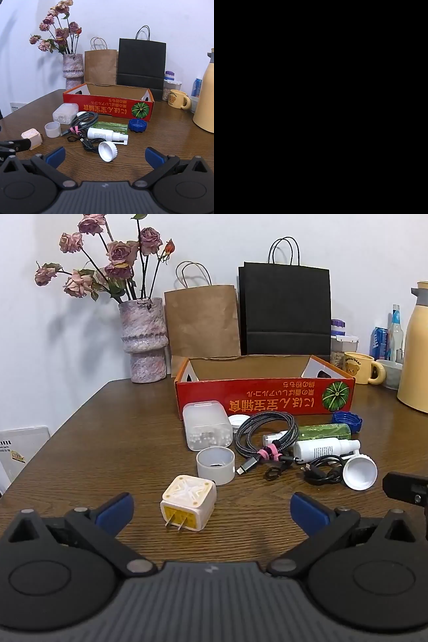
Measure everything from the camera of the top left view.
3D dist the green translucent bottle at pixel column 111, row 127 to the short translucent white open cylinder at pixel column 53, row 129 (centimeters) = 15.5
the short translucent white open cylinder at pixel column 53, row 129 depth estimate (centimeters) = 29.4
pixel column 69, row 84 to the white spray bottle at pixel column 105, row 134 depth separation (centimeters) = 45.8
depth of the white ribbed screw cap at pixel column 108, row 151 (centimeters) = 23.7
